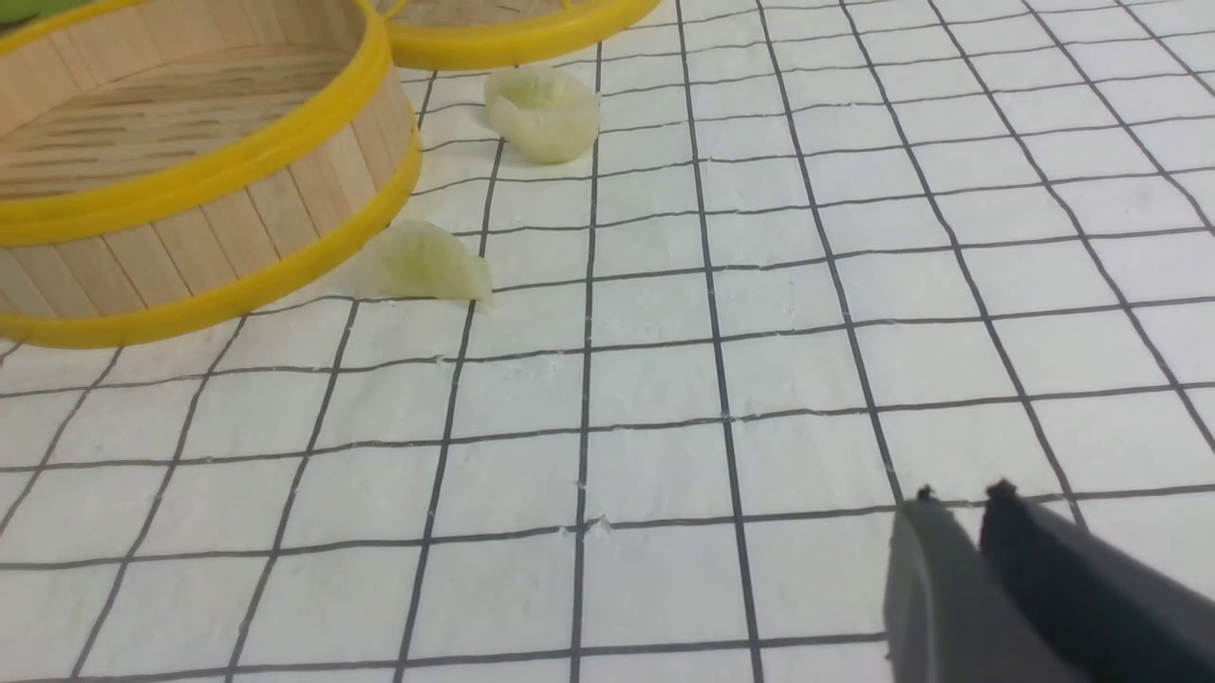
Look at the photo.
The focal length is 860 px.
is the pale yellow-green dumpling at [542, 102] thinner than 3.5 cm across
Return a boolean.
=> False
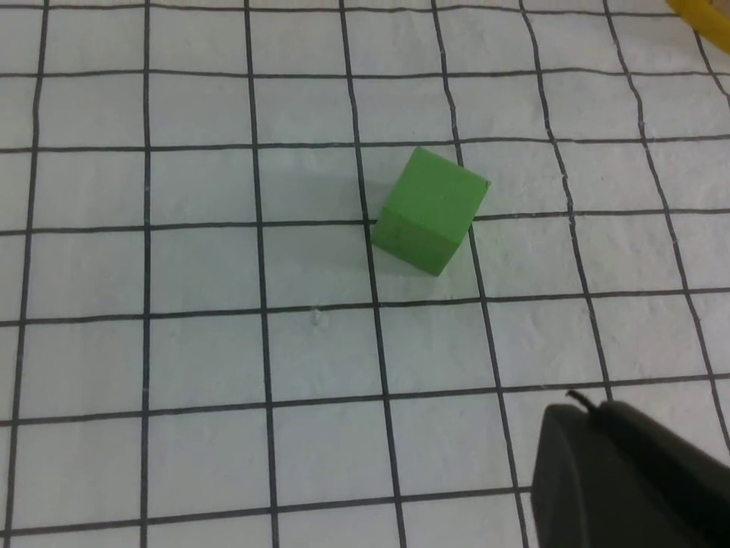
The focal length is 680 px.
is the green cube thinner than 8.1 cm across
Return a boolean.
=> True
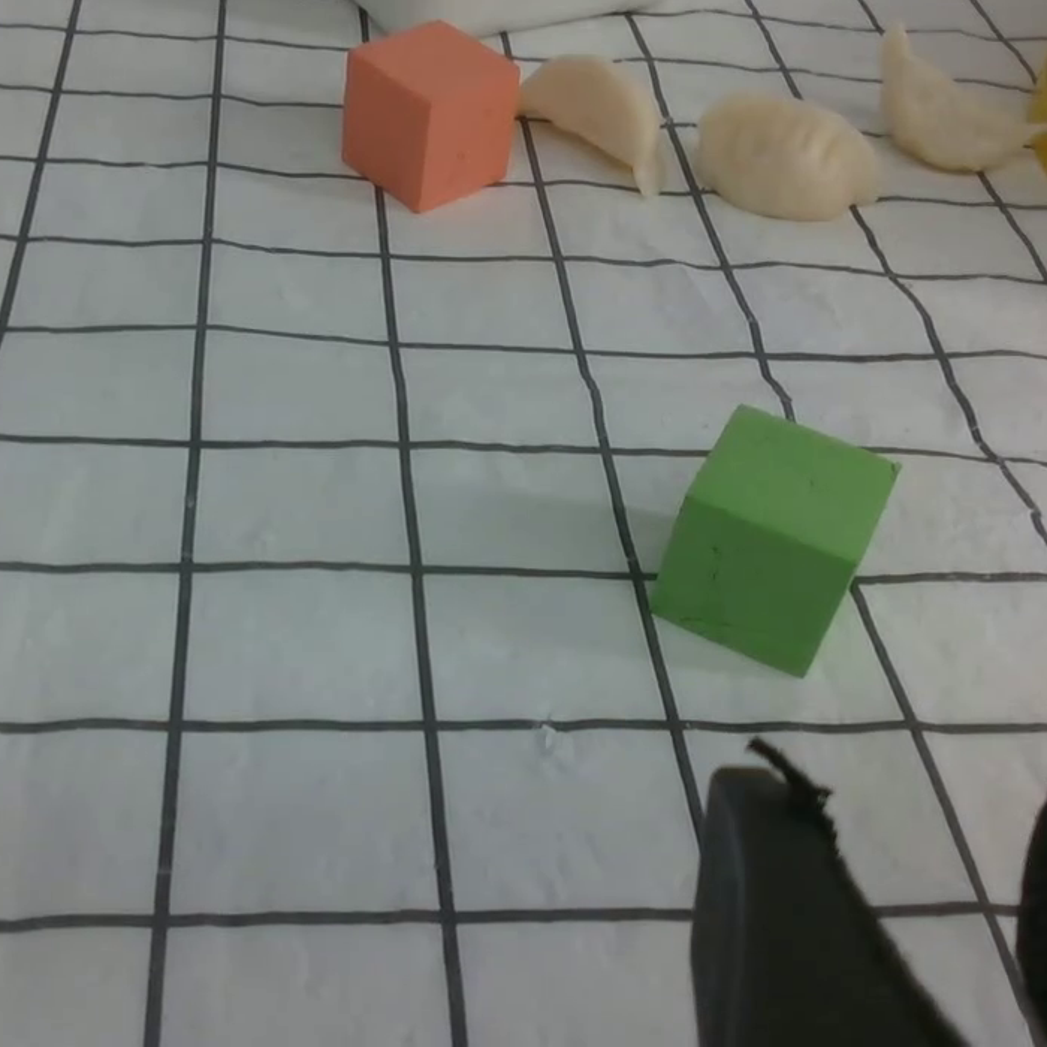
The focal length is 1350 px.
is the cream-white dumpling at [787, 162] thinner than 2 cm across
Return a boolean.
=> False
